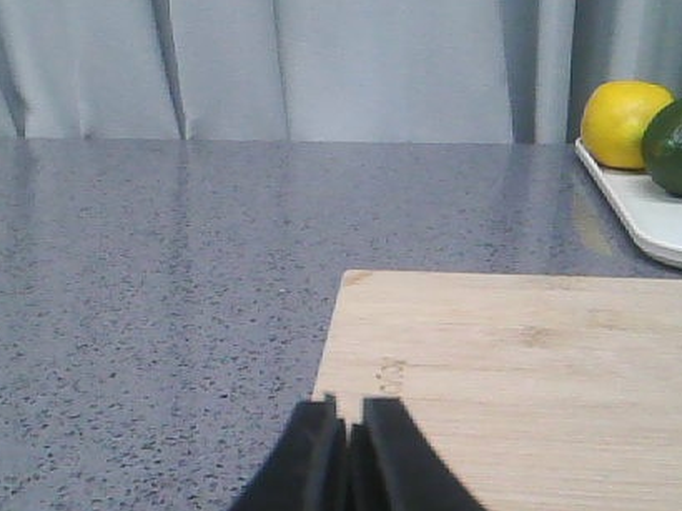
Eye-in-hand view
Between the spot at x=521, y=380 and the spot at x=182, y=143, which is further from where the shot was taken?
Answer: spot at x=182, y=143
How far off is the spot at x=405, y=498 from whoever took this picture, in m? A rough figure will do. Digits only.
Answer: 0.09
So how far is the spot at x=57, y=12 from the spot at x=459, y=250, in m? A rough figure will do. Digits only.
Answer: 0.42
